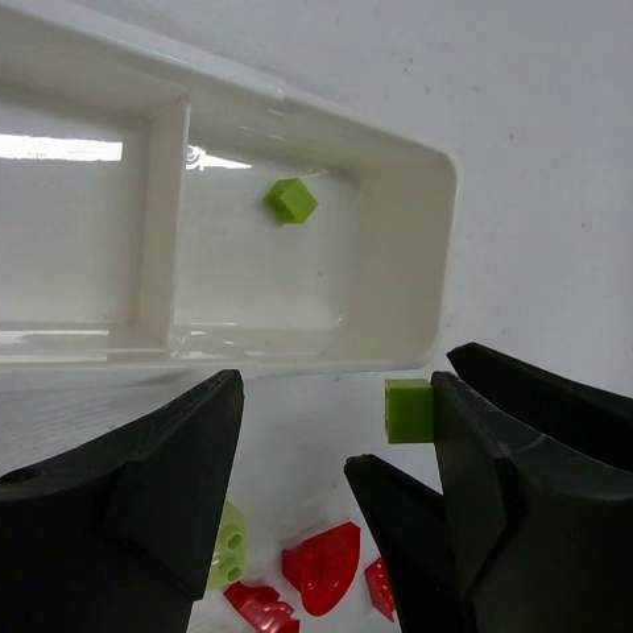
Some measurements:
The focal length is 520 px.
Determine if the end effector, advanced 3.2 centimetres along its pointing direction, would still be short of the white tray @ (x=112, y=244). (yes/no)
yes
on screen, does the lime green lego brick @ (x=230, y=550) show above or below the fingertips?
below
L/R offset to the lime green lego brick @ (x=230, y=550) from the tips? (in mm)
53 to the left
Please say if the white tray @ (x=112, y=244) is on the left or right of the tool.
left
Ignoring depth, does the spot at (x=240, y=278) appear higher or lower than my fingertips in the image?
higher
